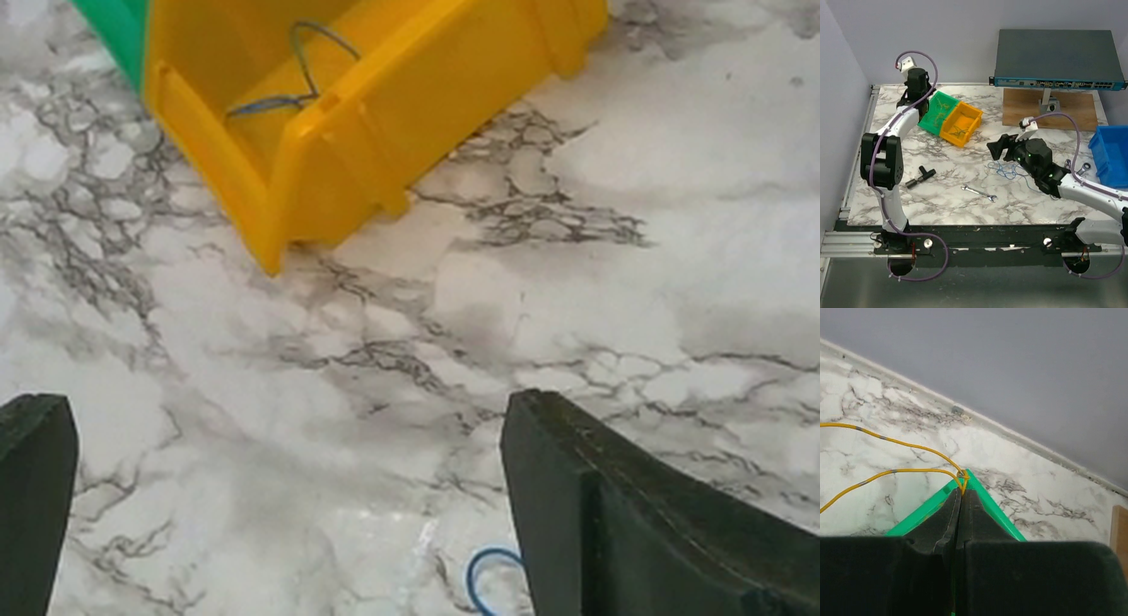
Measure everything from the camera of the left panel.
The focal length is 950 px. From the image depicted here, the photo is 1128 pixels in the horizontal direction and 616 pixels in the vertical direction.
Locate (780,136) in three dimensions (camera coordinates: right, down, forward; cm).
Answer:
(13.1, -6.1, 34.8)

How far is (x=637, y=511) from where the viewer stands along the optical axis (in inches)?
3.79

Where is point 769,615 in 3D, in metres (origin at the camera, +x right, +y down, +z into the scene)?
(0.025, 0.021, 0.068)

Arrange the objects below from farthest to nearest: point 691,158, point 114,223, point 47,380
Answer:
point 114,223 → point 47,380 → point 691,158

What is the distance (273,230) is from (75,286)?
132 millimetres

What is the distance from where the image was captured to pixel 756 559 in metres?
0.084

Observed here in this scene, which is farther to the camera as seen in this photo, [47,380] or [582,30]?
[47,380]

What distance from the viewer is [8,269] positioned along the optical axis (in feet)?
1.454

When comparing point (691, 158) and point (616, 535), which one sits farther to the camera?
point (691, 158)

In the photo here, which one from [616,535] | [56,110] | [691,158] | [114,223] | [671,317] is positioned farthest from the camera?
[56,110]

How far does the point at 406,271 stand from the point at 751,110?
0.140 metres

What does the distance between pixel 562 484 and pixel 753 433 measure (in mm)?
205

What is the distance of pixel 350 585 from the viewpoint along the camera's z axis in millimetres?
326

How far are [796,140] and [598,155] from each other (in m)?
0.068

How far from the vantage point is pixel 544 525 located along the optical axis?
0.135 m

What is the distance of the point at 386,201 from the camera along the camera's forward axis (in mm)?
371

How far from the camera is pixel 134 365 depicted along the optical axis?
0.394 m

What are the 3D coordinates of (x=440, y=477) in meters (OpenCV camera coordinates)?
(0.010, 0.059, 0.333)

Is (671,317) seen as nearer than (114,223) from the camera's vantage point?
Yes

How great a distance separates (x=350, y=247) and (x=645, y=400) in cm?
13.2

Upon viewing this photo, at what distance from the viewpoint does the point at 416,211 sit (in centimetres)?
38.3

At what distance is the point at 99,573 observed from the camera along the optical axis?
1.174 ft

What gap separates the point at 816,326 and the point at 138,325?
26.3cm
